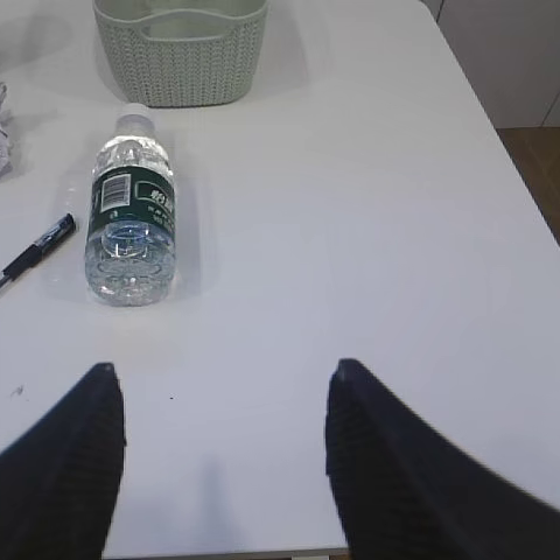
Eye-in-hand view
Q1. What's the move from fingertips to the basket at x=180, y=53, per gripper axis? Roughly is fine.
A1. Left 27 mm, up 30 mm, forward 415 mm.

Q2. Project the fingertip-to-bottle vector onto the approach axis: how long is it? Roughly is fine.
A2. Around 238 mm.

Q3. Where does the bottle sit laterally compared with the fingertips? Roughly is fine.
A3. Left 54 mm.

